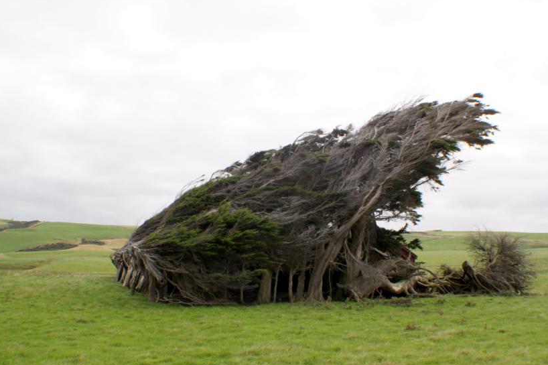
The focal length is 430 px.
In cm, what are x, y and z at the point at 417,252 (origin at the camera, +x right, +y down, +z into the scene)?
(1980, 964, 5862)

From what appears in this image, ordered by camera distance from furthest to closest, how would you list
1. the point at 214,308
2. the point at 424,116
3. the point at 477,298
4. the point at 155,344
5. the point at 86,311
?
1. the point at 424,116
2. the point at 477,298
3. the point at 214,308
4. the point at 86,311
5. the point at 155,344

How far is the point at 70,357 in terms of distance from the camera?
9132 millimetres

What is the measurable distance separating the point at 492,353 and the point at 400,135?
17964 millimetres

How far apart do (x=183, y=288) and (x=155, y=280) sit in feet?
4.35

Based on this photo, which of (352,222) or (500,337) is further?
(352,222)

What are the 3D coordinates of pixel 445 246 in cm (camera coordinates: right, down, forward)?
(2802, 1042, 6924)

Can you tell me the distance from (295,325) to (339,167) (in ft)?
42.4

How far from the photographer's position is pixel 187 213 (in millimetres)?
21733

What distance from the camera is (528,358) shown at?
8.53 m

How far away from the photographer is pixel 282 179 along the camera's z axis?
23.8 metres

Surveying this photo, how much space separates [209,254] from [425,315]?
8.91 metres

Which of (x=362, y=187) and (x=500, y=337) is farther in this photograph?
(x=362, y=187)

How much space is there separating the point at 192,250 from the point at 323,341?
8813 millimetres

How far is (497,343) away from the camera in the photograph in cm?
1011

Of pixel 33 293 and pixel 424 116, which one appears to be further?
pixel 424 116

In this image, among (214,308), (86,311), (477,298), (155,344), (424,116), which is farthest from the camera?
(424,116)

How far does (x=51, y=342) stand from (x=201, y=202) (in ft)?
38.0

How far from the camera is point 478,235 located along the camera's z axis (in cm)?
2612

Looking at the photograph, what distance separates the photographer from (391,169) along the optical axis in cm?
2316

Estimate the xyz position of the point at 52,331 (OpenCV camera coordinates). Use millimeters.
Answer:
(-6110, 4109, 11913)

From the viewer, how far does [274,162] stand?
2483cm

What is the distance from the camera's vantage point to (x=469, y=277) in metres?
25.1
